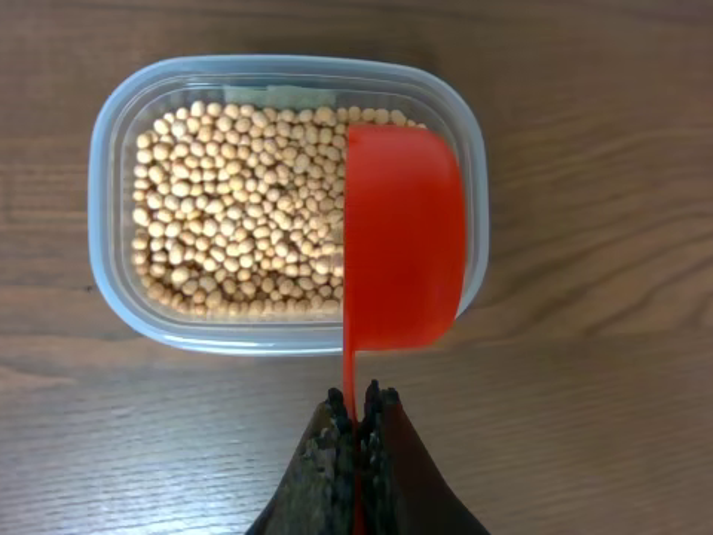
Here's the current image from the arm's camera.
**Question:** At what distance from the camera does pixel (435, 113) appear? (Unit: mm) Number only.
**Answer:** 209

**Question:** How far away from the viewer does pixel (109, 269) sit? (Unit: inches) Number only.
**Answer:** 7.1

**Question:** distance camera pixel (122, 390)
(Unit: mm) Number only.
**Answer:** 244

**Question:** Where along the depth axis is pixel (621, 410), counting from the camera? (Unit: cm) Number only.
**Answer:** 28.8

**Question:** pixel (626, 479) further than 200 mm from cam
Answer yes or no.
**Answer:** Yes

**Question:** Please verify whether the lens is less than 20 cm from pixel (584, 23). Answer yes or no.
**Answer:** No

